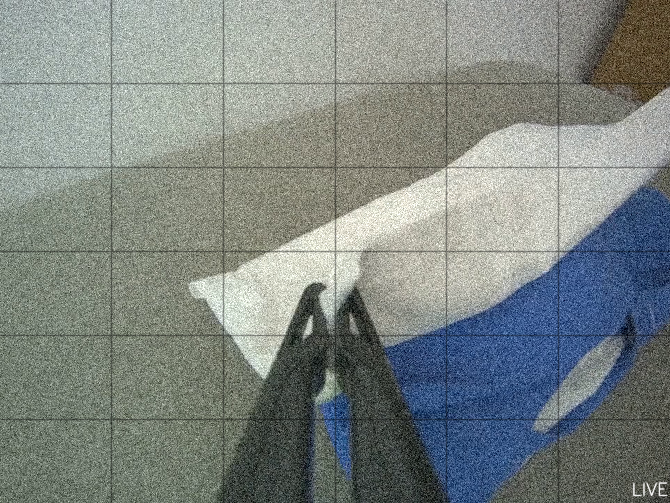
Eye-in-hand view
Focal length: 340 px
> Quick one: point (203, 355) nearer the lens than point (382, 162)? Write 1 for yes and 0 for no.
1
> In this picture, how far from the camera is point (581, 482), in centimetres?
Roughly 19.2 cm from the viewpoint.
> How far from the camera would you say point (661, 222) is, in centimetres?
It's about 25.0 cm away.
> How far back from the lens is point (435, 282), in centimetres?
Roughly 17.2 cm.
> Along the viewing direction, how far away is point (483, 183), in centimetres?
The camera is 27.2 cm from point (483, 183).
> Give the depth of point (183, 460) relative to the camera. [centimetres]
I'd say 18.9 cm.
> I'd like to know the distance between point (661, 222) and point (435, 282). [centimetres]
About 22.0 cm apart.
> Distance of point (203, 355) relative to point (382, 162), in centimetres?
They're about 23.8 cm apart.
